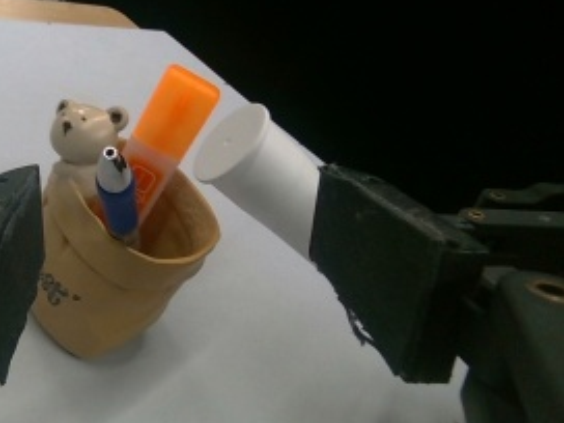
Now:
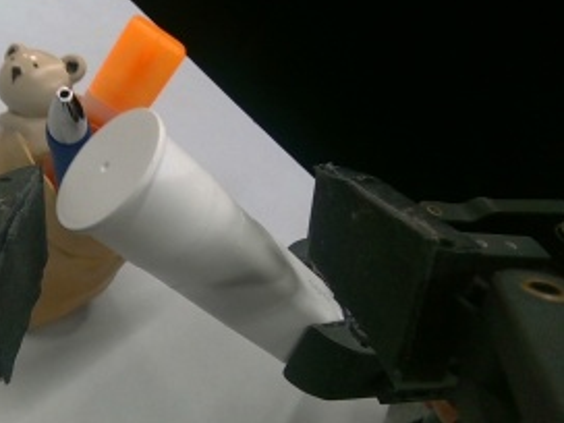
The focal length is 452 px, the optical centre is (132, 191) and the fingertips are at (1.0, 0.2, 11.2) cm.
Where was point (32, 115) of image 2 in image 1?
[82, 162]
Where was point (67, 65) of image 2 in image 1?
[112, 116]
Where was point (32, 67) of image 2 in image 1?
[80, 120]
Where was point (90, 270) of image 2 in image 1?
[142, 302]
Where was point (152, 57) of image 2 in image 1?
[189, 101]
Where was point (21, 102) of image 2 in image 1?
[73, 152]
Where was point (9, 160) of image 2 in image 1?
[64, 203]
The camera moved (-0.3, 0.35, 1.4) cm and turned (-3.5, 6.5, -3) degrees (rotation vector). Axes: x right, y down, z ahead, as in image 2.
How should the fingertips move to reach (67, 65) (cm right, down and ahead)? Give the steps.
In image 1: (112, 116)
Lens distortion: small
Without the rotation = (112, 116) rotated by (3.5, -6.5, 3) degrees = (64, 84)
Disparity in y = 84 − 65 = 19 px
Pixels from centre = 84 − 191 = -107 px
Depth = (focal length × move down − pixels from centre × move ahead) / disparity = (452 × 0.35 − (-107) × 1.4) / 19 = (158.2 − (-149.8)) / 19 = 308 / 19 = 16.2 cm
Right of the camera = (x − centre x) × depth / focal length = (67 − 132) × 16.2 / 452 = -2.3 cm
Down from the camera = (y − centre y) × depth / focal length = (65 − 191) × 16.2 / 452 = -4.5 cm
From the fingertips = (right, down, depth) − fingertips = (-2.3, -4.5, 16.2) − (1.0, 0.2, 11.2) = (-3.3, -4.7, 5.0) cm
If I closed now, would that point be between the fingertips? no
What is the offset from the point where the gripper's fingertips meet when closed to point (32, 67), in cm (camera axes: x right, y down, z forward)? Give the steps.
In image 1: (80, 120)
Lens distortion: small
Without the rotation = (80, 120) rotated by (3.5, -6.5, 3) degrees = (31, 86)
Disparity in y = 86 − 67 = 19 px
Pixels from centre = 86 − 191 = -105 px
Depth = (focal length × move down − pixels from centre × move ahead) / disparity = (452 × 0.35 − (-105) × 1.4) / 19 = (158.2 − (-147)) / 19 = 305.2 / 19 = 16.1 cm
Right of the camera = (x − centre x) × depth / focal length = (32 − 132) × 16.1 / 452 = -3.6 cm
Down from the camera = (y − centre y) × depth / focal length = (67 − 191) × 16.1 / 452 = -4.4 cm
From the fingertips = (right, down, depth) − fingertips = (-3.6, -4.4, 16.1) − (1.0, 0.2, 11.2) = (-4.6, -4.6, 4.9) cm
If I closed now, would that point be between the fingertips? no
